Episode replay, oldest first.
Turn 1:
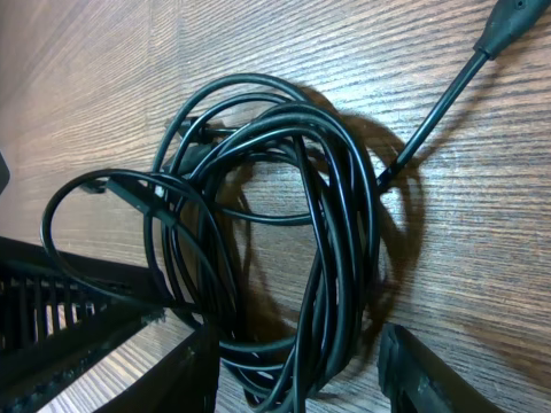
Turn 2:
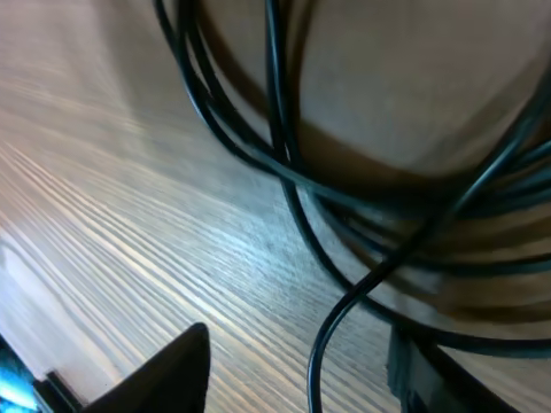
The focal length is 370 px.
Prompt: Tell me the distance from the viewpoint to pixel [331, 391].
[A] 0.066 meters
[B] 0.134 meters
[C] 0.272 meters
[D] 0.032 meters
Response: [B]

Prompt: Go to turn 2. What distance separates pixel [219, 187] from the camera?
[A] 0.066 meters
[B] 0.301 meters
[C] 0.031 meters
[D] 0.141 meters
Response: [D]

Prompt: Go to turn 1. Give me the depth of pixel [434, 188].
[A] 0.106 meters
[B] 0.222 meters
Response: [A]

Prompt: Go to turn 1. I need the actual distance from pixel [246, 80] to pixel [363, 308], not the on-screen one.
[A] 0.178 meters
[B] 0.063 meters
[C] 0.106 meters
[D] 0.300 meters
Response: [C]

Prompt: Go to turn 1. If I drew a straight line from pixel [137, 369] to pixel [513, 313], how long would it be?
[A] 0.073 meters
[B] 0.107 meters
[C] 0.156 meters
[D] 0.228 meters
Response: [D]

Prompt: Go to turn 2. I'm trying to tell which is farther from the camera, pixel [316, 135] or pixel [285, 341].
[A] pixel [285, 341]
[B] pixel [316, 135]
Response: [A]

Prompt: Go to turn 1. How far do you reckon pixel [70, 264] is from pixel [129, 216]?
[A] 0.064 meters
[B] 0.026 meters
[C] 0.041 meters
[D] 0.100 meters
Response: [D]

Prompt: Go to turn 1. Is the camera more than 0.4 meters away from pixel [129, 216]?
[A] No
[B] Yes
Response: [A]

